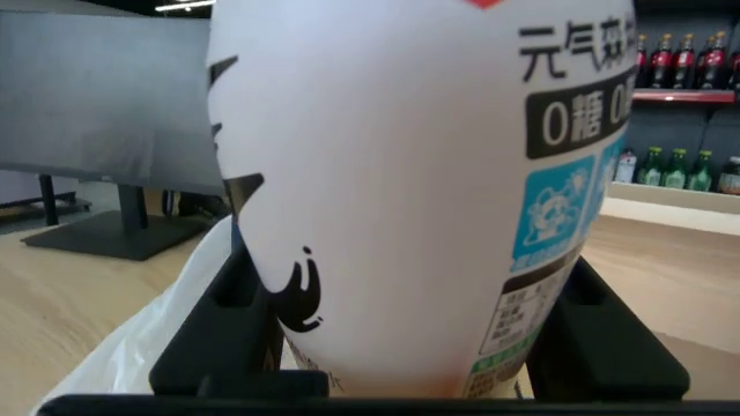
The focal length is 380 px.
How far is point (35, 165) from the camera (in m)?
0.646
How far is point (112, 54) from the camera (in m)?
0.610
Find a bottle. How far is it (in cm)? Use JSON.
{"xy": [382, 184], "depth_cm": 5.3}
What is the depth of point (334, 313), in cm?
6.7
